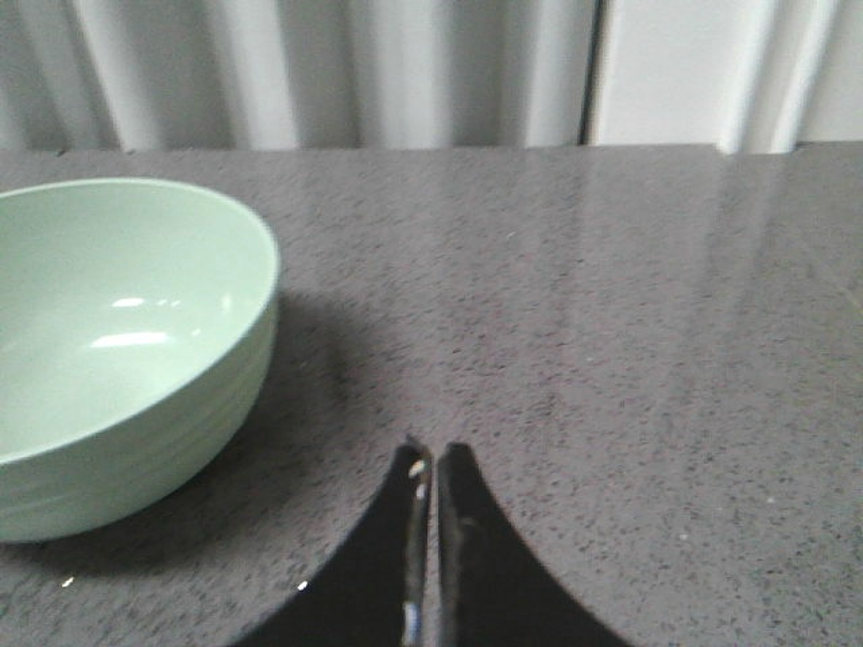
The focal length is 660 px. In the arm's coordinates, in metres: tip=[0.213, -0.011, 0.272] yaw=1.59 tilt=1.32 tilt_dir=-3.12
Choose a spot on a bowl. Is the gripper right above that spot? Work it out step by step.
Bowl: pixel (139, 290)
Where the gripper would land: below the image
Offset right in the image ≈ -0.167 m
Offset up in the image ≈ 0.238 m
Image right, in the arm's axes = (cos(yaw), sin(yaw)) = (cos(1.59), sin(1.59)) = (-0.019, 1.000)
Image up, in the arm's axes = (-sin(yaw), cos(yaw)) = (-1.000, -0.019)
Move = offset right * image right + offset up * image up = -0.167 * (-0.019, 1.000) + 0.238 * (-1.000, -0.019) = (-0.235, -0.172) m
Goal = tip + move = (0.213, -0.011) + (-0.235, -0.172) = (-0.022, -0.183) m
Distance to move = sqrt((-0.235)^2 + (-0.172)^2) = 0.291 m
Lined up (within 0.02 m)? 0.291 >= 0.02, so no
